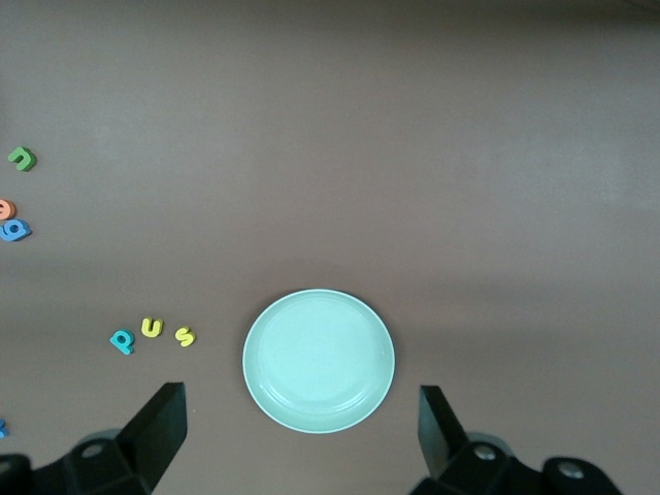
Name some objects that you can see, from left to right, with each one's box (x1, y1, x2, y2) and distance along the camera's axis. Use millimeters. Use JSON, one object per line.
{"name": "orange letter", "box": [0, 199, 16, 220], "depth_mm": 504}
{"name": "blue letter", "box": [0, 219, 32, 241], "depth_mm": 516}
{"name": "blue letter", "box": [109, 329, 134, 356], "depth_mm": 537}
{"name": "yellow letter", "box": [141, 318, 163, 338], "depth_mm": 530}
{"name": "yellow letter", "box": [175, 327, 196, 346], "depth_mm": 532}
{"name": "turquoise plate", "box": [242, 290, 395, 433], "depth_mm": 539}

